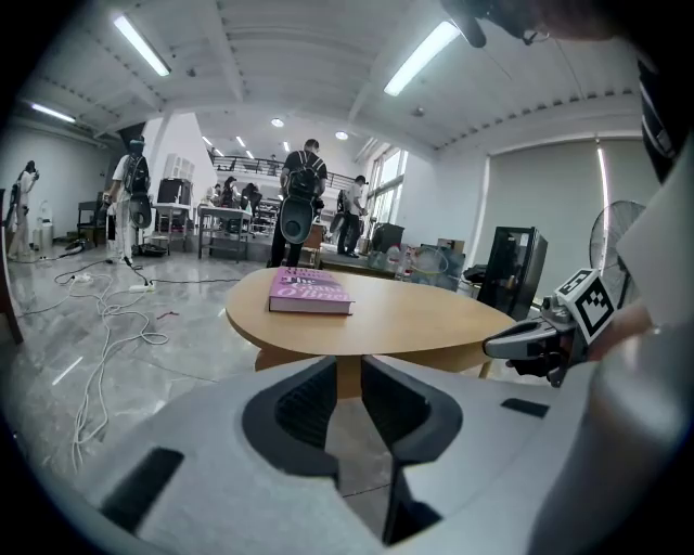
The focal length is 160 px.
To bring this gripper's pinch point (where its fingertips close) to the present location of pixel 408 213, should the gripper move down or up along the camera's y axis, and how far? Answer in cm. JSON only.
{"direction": "up", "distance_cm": 162.2}

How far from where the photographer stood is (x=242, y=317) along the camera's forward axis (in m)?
0.233

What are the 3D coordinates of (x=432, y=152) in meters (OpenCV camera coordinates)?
(1.796, -2.577, 2.700)

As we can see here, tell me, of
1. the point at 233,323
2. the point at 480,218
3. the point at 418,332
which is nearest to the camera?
the point at 233,323

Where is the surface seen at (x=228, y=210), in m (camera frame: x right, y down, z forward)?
(-1.694, -0.933, 1.967)

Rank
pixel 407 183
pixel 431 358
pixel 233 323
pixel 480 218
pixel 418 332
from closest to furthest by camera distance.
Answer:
1. pixel 233 323
2. pixel 431 358
3. pixel 418 332
4. pixel 480 218
5. pixel 407 183

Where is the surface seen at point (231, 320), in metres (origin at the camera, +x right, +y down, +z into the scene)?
(-0.179, 0.070, 0.221)

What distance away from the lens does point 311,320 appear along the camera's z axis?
27.7 centimetres

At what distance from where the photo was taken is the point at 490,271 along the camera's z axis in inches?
47.92

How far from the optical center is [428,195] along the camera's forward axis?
10.154ft

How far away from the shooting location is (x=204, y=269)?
64.21 inches

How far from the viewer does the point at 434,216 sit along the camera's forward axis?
2.927m

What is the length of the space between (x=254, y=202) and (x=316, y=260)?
200.6 cm

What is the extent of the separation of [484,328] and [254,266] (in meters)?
2.607

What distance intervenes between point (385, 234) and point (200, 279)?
316.7 cm

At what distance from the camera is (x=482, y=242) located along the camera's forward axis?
6.879ft

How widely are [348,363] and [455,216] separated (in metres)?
3.122

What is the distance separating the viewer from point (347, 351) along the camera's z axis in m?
0.211

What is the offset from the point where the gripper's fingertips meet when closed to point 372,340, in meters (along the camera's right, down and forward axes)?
(0.034, 0.050, 0.136)

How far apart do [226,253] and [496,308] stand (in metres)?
3.548

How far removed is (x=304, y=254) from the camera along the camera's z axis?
8.301 feet

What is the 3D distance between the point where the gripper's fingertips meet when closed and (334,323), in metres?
0.175

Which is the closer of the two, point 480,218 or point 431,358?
point 431,358

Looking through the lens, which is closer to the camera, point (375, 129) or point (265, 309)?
point (265, 309)

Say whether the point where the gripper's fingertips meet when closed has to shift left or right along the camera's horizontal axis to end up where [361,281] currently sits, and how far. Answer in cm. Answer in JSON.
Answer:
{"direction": "right", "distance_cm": 5.2}

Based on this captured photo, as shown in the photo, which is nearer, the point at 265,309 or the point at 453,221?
the point at 265,309

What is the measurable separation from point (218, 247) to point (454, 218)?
3919 mm
